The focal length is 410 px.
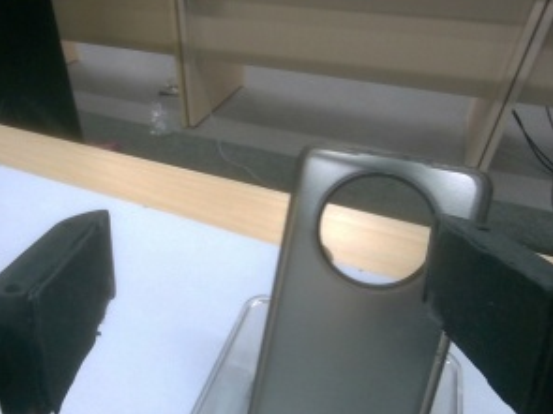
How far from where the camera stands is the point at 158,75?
2354 millimetres

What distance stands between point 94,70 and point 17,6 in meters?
1.349

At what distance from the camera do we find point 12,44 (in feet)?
4.092

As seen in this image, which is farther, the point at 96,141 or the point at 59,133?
the point at 96,141

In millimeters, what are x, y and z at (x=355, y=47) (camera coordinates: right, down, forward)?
(277, -570, 1491)

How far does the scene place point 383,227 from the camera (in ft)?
1.242

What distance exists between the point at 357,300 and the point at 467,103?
2274 mm

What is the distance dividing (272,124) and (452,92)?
2.584 feet

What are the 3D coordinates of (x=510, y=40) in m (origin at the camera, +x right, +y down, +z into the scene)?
(0.711, -0.511, 1.325)

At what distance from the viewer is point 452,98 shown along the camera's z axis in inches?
89.12

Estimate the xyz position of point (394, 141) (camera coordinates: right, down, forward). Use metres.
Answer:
(0.517, -0.292, 1.878)

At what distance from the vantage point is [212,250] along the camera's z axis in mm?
336

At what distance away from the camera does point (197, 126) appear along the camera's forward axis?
1911mm

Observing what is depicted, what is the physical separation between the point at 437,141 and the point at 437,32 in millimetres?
609

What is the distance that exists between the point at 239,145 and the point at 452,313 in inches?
68.36

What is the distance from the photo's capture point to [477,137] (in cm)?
158.7

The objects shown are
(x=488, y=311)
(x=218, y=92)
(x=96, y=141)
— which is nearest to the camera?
(x=488, y=311)

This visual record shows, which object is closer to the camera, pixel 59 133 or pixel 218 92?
pixel 59 133

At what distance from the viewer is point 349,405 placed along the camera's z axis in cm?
19.0

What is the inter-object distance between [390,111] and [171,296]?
2.008m

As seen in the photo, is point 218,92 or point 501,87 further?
point 218,92

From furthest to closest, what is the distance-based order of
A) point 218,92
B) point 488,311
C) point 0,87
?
point 218,92 > point 0,87 > point 488,311

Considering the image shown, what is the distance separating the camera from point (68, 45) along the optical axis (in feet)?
7.974
